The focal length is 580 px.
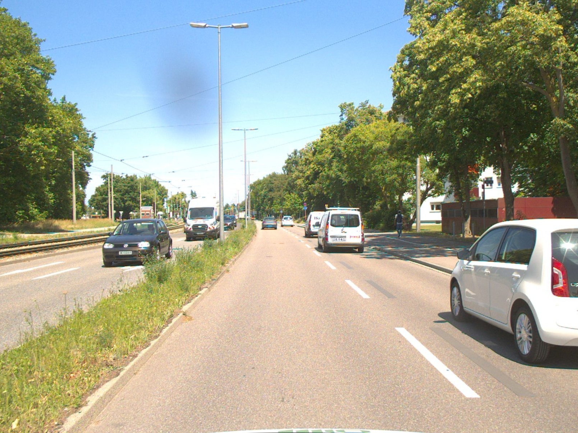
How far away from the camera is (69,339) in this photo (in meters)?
5.77

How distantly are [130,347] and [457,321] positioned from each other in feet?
15.8

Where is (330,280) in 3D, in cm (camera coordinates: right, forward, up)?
(99, 1411, -147)

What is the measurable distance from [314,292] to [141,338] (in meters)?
5.65

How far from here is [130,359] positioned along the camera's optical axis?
230 inches

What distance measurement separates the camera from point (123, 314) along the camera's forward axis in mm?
7686

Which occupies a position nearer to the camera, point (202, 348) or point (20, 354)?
point (20, 354)

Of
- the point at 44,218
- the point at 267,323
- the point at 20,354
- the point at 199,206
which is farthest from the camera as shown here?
the point at 44,218

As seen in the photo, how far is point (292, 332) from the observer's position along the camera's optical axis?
779 centimetres

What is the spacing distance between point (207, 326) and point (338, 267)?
30.7 feet

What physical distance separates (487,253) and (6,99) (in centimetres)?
4625

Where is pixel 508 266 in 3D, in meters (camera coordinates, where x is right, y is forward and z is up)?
(2.60, 6.88, -0.56)

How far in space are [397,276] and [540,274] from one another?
29.5 ft

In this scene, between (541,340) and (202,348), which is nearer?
(541,340)

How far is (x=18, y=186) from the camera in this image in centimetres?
5856

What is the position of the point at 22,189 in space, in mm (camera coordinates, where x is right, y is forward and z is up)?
(-24206, 53248, 2295)

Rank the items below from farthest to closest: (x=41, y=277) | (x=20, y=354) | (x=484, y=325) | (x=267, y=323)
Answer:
(x=41, y=277) → (x=267, y=323) → (x=484, y=325) → (x=20, y=354)

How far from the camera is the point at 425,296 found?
11245 mm

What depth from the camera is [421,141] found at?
2921cm

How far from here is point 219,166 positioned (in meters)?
23.3

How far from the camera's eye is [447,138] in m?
24.6

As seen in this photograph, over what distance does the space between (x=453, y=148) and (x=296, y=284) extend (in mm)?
16524

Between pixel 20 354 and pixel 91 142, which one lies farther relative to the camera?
pixel 91 142
